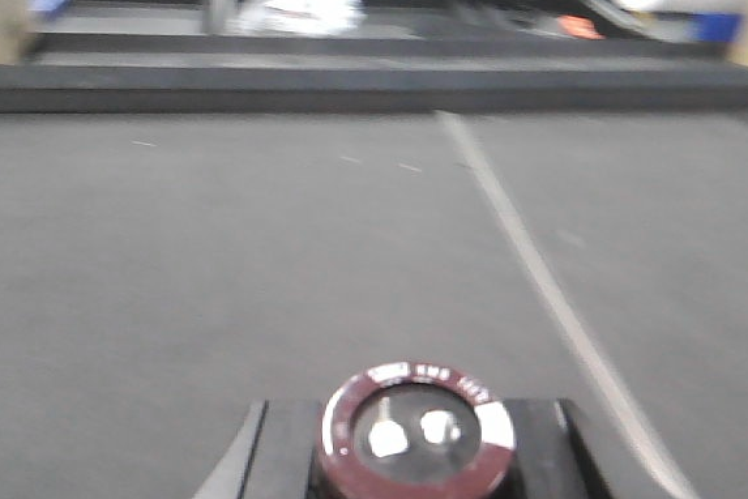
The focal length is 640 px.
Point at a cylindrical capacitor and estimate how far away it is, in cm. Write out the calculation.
Pixel: (415, 439)
Edges: (321, 483), (501, 483)
Span in pixels = 501 - 321 = 180 px
Physical span: about 2.5 cm
Distance = focal length * physical span / span in pixels = 640 * 2.5 / 180 = 8.9 cm
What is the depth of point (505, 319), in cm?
69.2
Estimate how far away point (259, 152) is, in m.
0.932
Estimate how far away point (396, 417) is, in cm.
10.4
